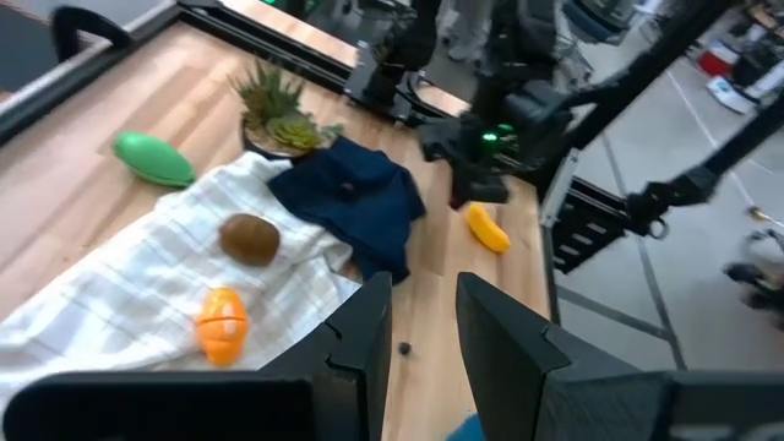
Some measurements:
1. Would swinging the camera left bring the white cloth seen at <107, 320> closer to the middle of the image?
yes
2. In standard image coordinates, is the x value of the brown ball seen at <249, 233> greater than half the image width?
no
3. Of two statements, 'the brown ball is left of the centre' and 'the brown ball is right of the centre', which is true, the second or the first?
the first
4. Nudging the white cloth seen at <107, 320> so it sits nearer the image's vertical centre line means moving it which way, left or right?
right
